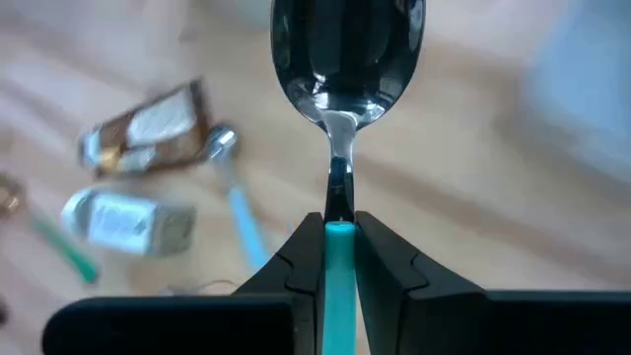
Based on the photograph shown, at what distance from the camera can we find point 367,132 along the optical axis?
257 millimetres

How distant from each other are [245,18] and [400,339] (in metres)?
0.308

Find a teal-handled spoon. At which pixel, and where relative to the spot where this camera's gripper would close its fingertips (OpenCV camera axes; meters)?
[345, 59], offset (0.000, -0.055, -0.007)

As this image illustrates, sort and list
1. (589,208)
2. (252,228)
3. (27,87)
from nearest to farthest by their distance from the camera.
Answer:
1. (589,208)
2. (252,228)
3. (27,87)

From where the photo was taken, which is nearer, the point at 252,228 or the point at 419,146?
the point at 419,146

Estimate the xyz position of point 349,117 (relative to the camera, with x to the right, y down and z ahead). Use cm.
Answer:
(1.2, -1.8, 10.3)

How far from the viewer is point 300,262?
0.070 metres

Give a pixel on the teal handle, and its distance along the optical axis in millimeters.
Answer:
(340, 242), 94 millimeters

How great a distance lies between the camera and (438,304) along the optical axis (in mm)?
47

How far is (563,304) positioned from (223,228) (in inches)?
10.89

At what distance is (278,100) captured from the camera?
28.2 centimetres

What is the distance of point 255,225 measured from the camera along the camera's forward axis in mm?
278

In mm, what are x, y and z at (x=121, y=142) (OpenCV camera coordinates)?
(-178, -30, 296)

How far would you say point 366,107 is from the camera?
0.344ft

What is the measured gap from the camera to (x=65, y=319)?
3.5 cm

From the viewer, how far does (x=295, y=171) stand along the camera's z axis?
0.272m

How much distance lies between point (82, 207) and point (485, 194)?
33.5 centimetres

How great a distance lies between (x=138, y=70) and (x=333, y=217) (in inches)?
12.73

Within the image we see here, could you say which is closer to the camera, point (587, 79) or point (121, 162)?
point (587, 79)
